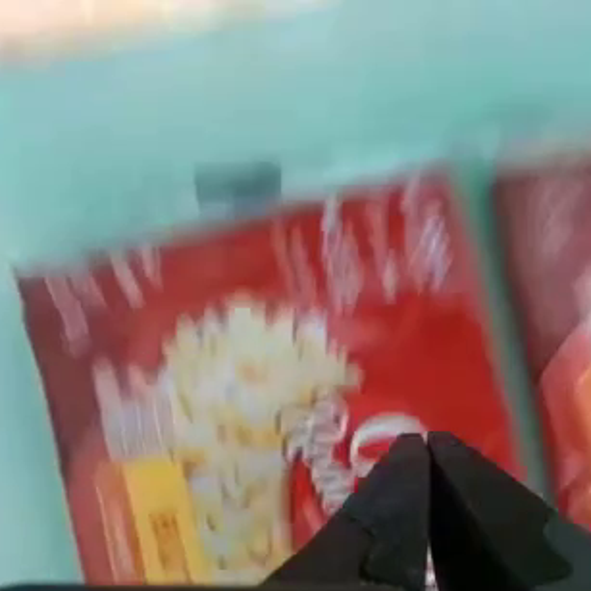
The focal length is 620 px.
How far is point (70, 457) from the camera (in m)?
0.146
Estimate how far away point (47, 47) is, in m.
0.169
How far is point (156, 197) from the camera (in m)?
0.166
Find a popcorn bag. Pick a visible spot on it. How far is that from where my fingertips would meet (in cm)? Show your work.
Where the fingertips would meet: at (422, 455), depth: about 10.9 cm
Popcorn bag: at (262, 345), depth: about 14.7 cm
Forward = object depth - fingertip depth = 14.7 - 10.9 = 3.8 cm
Right of the fingertips: about -3.4 cm
Down from the fingertips: about -1.9 cm
Total distance = sqrt(forward^2 + right^2 + down^2) = sqrt(3.8^2 + (-3.4)^2 + (-1.9)^2) = 5.4 cm
